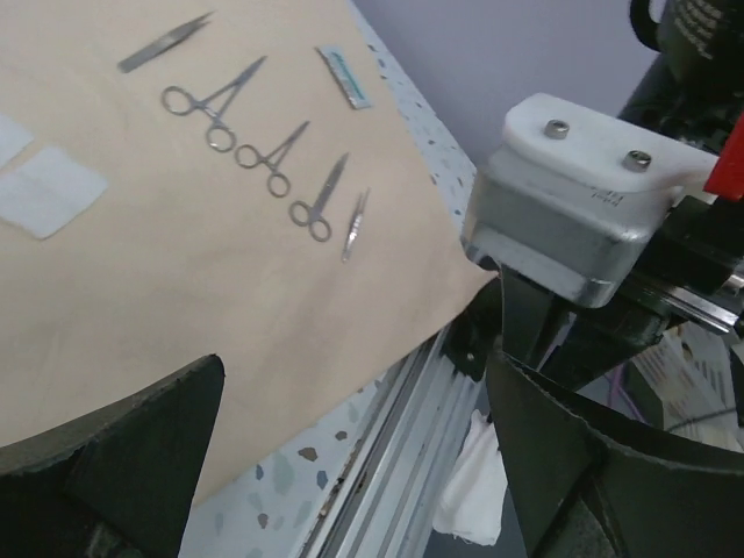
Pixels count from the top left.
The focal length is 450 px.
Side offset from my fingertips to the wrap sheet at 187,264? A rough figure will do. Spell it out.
left by fifteen centimetres
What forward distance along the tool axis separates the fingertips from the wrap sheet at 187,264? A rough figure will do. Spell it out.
eighteen centimetres
